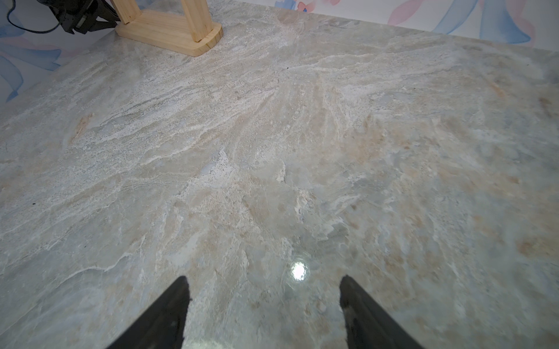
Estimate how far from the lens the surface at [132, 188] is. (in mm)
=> Approx. 237 mm.
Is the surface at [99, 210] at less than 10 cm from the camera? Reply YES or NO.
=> NO.
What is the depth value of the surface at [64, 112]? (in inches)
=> Approx. 12.7 in.
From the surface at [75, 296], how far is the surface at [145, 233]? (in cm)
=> Approx. 7.6 cm.
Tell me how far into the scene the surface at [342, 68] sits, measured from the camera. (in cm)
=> Approx. 30.0 cm.
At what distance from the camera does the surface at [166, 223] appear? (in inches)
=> Approx. 8.3 in.
